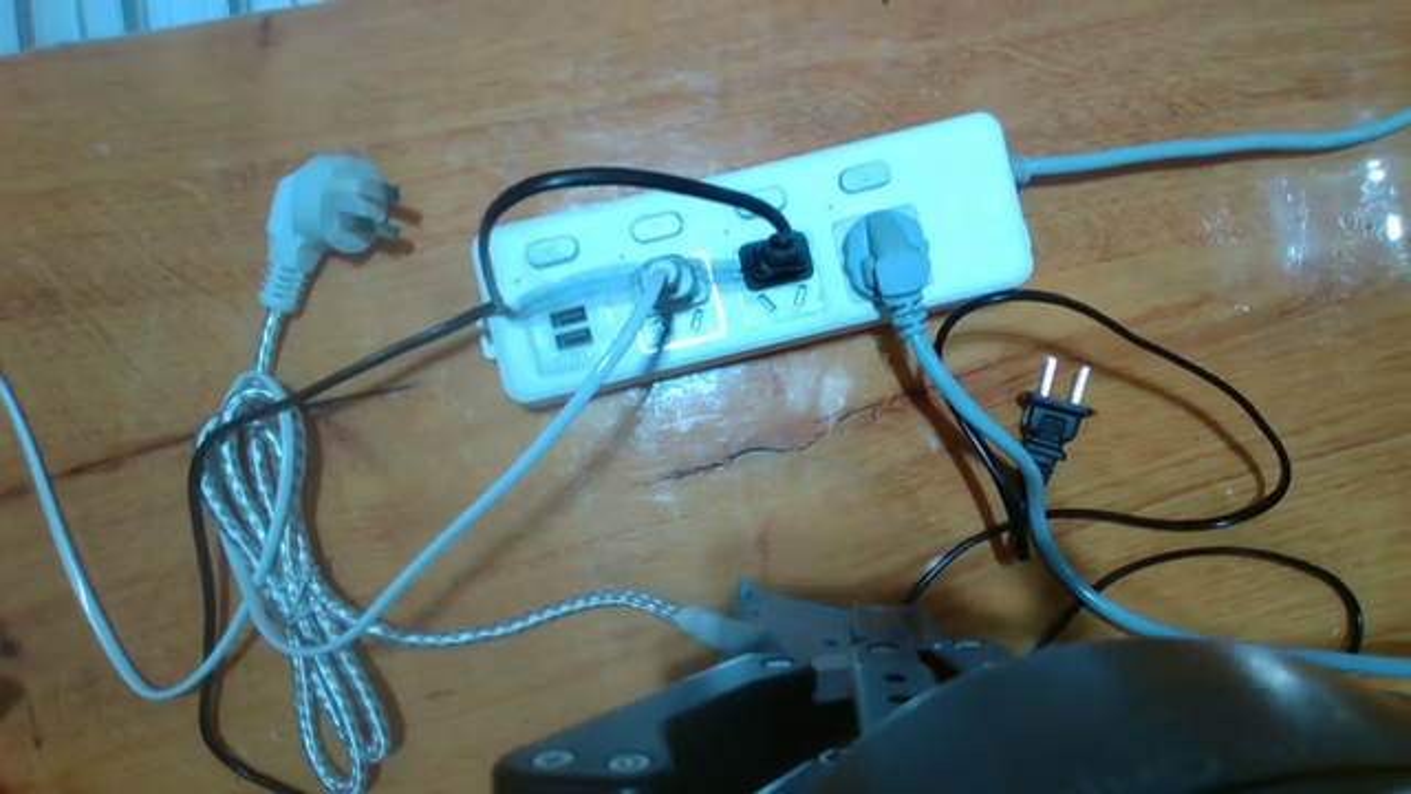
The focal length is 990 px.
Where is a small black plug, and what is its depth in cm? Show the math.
Pixel: (1054, 415)
Edges: (1022, 396), (1077, 432)
Apparent span = sqrt((1077 - 1022)**2 + (432 - 396)**2) = 66 px
Real span ~ 2.6 cm
Depth = focal length * real span / apparent span = 990 * 2.6 / 66 = 39.0 cm
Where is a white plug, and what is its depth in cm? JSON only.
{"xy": [336, 197], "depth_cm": 38.8}
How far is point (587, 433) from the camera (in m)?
0.417
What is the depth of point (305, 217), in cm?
38.9
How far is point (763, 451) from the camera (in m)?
0.418
